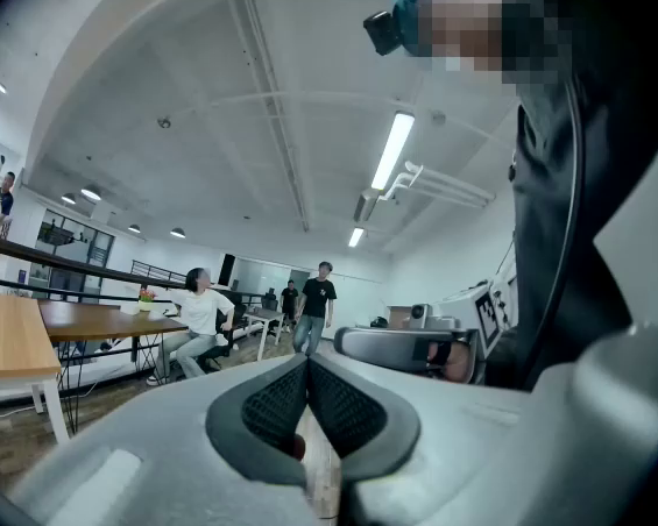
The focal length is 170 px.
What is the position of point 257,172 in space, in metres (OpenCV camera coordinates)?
(-1.502, -1.987, 3.409)

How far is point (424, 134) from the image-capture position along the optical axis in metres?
1.86

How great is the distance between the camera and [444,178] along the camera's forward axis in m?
1.90

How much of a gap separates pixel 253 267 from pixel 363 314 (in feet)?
13.99

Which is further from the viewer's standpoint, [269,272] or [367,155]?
[269,272]

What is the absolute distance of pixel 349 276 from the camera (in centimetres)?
572.5

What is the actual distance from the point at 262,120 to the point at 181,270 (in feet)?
20.89

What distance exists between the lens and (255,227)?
19.015 feet

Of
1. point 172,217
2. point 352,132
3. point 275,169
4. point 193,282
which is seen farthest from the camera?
point 172,217

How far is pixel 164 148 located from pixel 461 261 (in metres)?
6.15

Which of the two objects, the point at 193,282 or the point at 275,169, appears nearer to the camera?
the point at 193,282

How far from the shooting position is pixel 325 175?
3.20 meters

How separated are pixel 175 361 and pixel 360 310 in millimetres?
4958

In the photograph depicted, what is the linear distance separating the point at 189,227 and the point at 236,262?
8.139 feet

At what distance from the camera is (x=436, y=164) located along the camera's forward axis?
2.27m

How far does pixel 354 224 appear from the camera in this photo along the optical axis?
490.2cm

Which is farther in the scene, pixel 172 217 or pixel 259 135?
pixel 172 217

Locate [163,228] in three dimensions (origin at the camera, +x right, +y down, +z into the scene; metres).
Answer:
(-6.984, -1.568, 5.591)

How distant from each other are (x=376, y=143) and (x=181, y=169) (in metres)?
4.43

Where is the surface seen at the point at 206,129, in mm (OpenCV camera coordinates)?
(-2047, -2373, 2216)

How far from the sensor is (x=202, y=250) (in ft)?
18.58

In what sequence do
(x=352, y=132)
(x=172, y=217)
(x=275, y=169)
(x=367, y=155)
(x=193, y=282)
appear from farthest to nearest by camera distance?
(x=172, y=217), (x=275, y=169), (x=367, y=155), (x=352, y=132), (x=193, y=282)

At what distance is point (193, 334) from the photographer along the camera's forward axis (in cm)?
139.9
